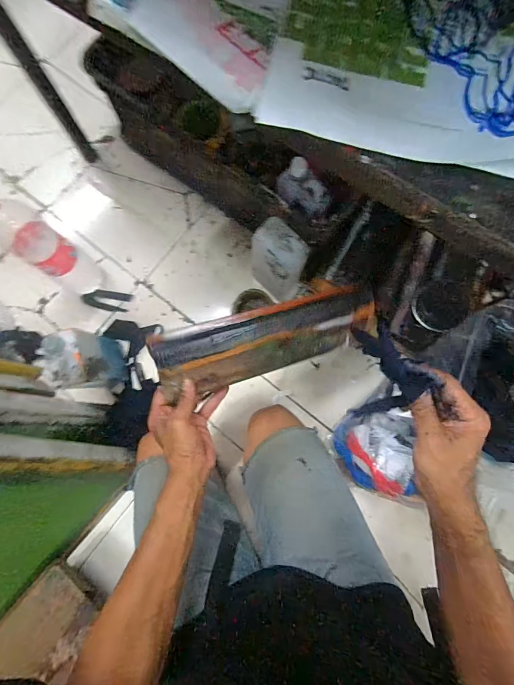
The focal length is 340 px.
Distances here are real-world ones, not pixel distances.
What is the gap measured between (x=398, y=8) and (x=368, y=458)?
0.586 m

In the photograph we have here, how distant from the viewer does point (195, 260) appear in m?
0.801

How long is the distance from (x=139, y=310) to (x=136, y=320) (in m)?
0.025

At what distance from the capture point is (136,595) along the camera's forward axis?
13.78 inches

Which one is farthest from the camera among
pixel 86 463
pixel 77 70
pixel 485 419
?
pixel 77 70

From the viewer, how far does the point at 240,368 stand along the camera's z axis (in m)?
0.466

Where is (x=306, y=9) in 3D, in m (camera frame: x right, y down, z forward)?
(0.050, -0.336, 0.347)

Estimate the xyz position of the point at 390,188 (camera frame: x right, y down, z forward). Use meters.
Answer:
(0.133, -0.153, 0.341)

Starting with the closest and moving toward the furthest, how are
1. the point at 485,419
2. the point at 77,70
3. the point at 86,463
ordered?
the point at 485,419 → the point at 86,463 → the point at 77,70

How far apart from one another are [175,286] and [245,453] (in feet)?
1.320

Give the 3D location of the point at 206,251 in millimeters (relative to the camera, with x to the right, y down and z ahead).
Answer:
(-118, -214, 804)

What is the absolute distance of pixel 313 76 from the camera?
0.335 m

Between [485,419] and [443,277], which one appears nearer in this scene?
[485,419]

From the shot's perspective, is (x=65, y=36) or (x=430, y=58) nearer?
(x=430, y=58)

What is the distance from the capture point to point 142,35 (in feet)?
1.139

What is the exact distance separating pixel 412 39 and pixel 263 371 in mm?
400

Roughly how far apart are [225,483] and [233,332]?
0.396 meters

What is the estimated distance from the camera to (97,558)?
69.1 cm

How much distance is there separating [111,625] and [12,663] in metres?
0.419

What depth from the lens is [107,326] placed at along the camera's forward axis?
767 mm

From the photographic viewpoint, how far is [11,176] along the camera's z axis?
823 mm

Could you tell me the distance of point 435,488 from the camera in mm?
317

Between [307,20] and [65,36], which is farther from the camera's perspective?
[65,36]
